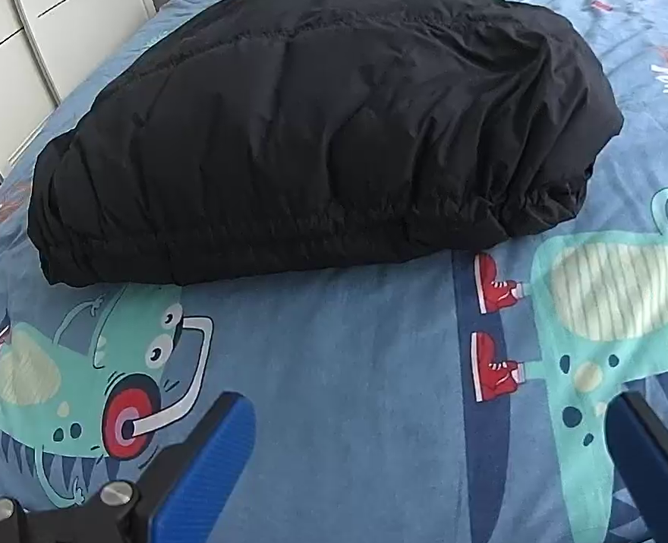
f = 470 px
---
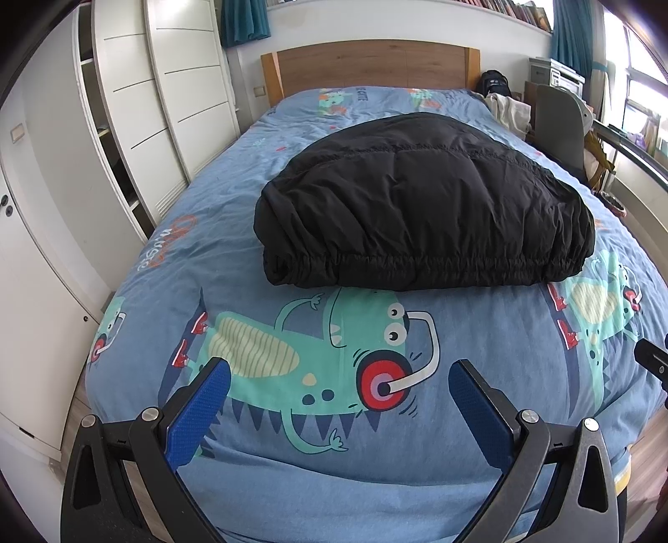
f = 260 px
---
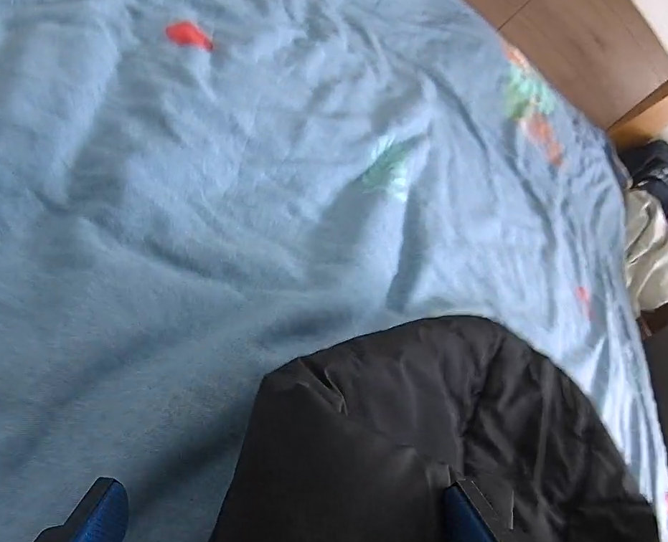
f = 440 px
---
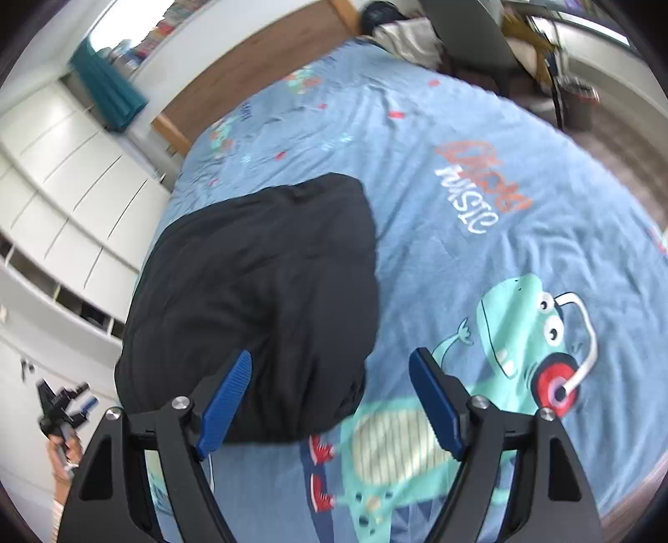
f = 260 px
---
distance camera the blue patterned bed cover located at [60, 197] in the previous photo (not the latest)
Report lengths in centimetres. Approximately 18 centimeters.
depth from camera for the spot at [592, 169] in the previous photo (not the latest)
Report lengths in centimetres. Approximately 95 centimeters.
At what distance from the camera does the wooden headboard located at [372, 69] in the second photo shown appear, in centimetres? Approximately 139 centimeters.
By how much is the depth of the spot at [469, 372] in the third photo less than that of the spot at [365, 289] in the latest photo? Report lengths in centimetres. 5 centimeters.
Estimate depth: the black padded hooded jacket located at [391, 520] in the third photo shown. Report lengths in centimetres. Approximately 10 centimeters.
